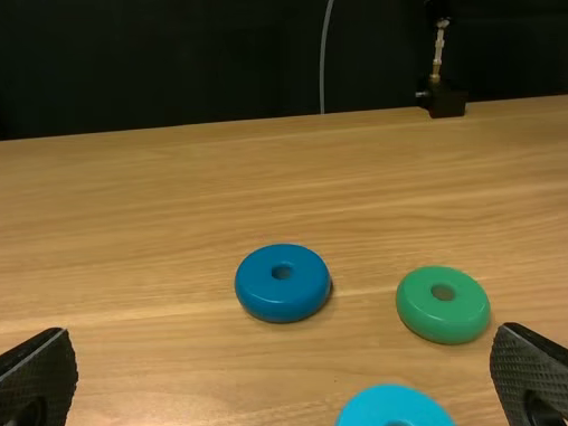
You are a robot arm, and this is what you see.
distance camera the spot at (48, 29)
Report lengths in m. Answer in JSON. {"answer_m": 0.585}
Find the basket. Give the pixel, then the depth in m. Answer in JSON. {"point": null, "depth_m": null}
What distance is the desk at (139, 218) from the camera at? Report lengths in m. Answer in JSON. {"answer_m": 0.408}
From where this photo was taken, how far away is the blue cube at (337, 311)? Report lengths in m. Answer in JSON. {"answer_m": null}
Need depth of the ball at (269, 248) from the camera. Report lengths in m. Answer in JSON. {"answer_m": null}
